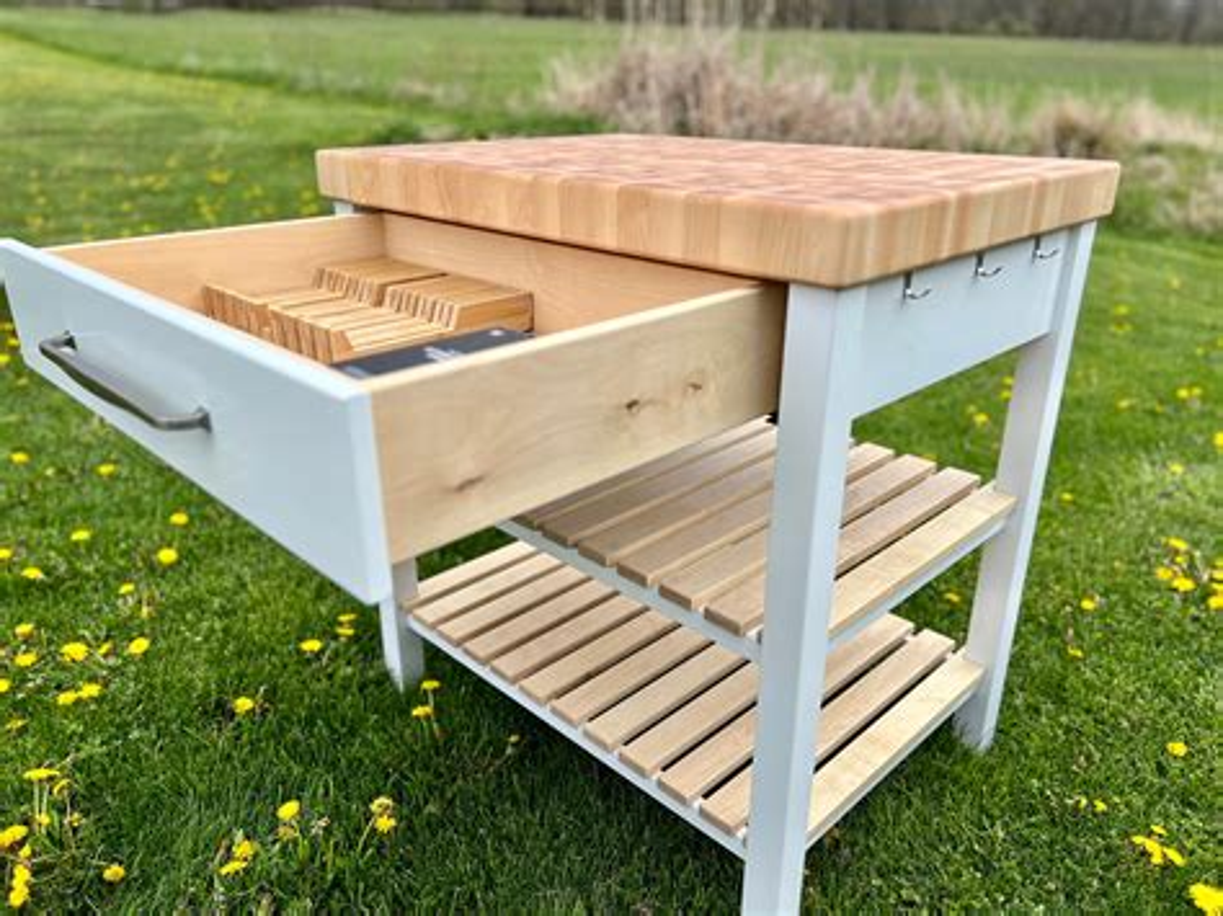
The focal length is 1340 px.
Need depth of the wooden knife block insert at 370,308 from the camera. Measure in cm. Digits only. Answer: 154.9
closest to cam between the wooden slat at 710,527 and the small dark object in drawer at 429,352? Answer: small dark object in drawer
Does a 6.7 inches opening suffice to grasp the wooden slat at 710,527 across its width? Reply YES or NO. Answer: YES
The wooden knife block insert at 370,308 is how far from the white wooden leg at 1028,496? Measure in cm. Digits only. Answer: 89.6
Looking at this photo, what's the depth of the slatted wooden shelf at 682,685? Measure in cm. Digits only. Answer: 185.9
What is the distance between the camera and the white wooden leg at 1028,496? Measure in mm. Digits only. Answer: 1787
